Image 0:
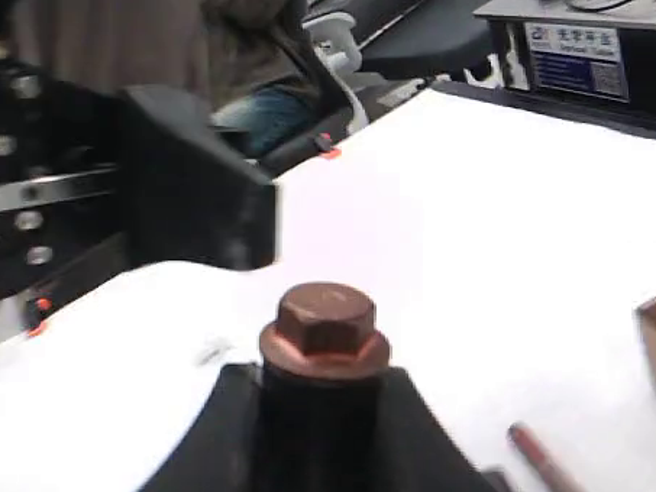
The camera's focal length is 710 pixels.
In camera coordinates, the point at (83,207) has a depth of 21 cm.
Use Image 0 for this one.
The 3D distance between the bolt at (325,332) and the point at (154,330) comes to 49 cm.
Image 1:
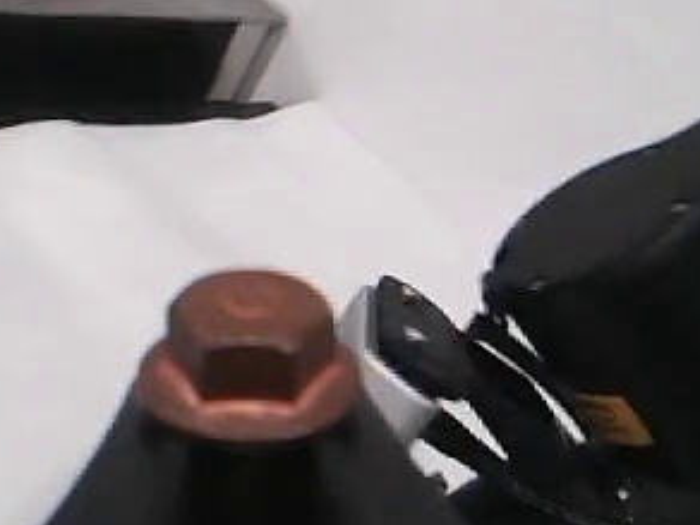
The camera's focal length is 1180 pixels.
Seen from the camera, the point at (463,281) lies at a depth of 85 cm.
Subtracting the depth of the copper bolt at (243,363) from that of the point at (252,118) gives 83 cm.
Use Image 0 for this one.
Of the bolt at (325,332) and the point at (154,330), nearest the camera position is the bolt at (325,332).
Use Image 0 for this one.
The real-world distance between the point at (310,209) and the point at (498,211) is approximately 19 cm.
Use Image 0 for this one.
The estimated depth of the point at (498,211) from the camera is 51 cm.
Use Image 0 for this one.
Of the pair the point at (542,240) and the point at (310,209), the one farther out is the point at (310,209).
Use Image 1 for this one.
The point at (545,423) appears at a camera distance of 30 cm.
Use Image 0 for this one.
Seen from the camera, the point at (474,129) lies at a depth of 63 cm.
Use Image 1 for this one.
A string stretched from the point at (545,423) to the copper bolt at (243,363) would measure 21 cm.
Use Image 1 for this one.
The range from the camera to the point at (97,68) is 82 cm.
